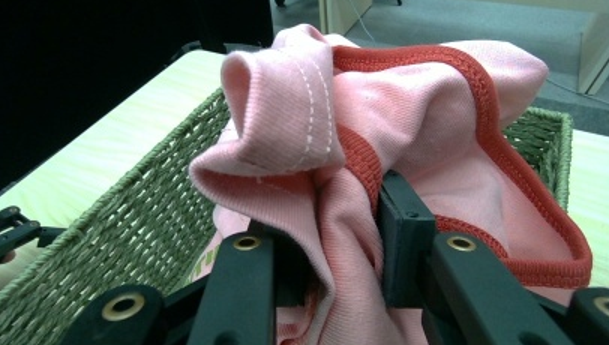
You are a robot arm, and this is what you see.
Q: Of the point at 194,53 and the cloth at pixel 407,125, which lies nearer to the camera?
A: The cloth at pixel 407,125 sits closer.
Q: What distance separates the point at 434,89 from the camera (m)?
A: It's 0.090 meters away.
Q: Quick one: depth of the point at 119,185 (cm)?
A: 21.9 centimeters.
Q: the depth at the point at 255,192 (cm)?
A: Close to 7.3 centimeters.
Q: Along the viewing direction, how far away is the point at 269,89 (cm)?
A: It's 6.4 centimeters away.
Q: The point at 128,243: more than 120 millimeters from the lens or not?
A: Yes.
